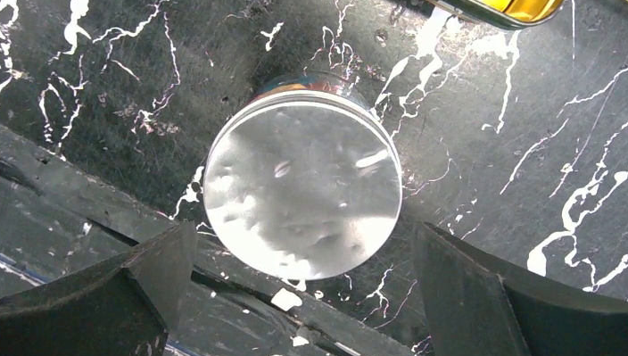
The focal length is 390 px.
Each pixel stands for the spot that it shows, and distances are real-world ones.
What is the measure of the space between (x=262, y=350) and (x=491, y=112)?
0.23 meters

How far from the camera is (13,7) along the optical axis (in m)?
0.20

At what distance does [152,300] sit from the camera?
0.11m

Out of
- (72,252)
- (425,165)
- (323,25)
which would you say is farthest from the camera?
(72,252)

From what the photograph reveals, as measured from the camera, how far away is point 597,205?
233mm

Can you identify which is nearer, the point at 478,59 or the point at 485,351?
the point at 485,351

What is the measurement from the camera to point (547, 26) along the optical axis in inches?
7.67

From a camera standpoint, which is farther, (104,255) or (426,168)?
(104,255)

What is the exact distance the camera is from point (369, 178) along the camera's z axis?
6.20 inches

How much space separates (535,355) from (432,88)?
0.16m

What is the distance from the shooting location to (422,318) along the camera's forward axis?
0.27 metres

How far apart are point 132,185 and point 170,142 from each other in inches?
1.59

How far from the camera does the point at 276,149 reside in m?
0.15

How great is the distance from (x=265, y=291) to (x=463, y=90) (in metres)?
0.19

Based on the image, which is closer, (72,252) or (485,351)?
(485,351)

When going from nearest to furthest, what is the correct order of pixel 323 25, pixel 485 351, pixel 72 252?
pixel 485 351
pixel 323 25
pixel 72 252

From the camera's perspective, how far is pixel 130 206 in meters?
0.25

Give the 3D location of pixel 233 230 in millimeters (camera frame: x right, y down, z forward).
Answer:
(-36, 23, 170)

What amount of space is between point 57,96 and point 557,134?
0.28 metres

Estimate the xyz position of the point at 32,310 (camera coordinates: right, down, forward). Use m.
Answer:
(-0.049, 0.023, 0.066)

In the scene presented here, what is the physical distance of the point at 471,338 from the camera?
0.317 ft

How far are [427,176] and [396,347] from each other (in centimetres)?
14.0

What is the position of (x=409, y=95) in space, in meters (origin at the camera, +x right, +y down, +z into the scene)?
(0.052, -0.045, 0.211)
